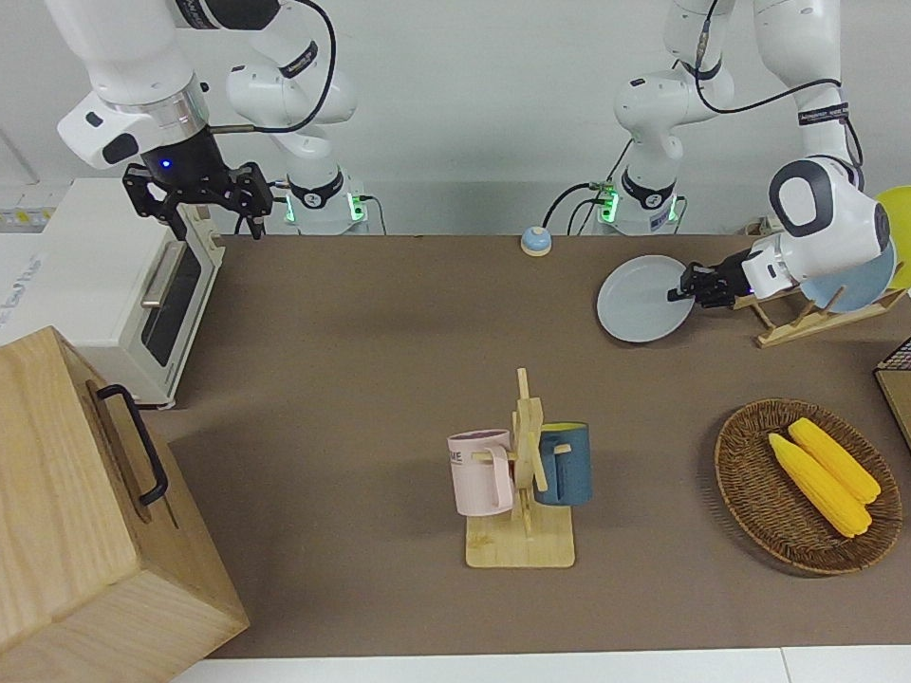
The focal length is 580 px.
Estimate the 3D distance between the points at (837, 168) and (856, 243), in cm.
12.0
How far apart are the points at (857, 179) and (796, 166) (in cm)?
12.7
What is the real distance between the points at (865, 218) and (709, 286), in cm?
25.8
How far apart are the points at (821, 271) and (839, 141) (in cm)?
21.3
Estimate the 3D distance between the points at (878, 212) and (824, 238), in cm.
7.3
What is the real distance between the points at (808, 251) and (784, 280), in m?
0.058
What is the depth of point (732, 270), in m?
0.967
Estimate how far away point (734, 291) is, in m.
0.980
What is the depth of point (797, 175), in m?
0.849
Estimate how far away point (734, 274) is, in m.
0.964
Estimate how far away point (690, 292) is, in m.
1.046
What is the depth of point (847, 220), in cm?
82.8
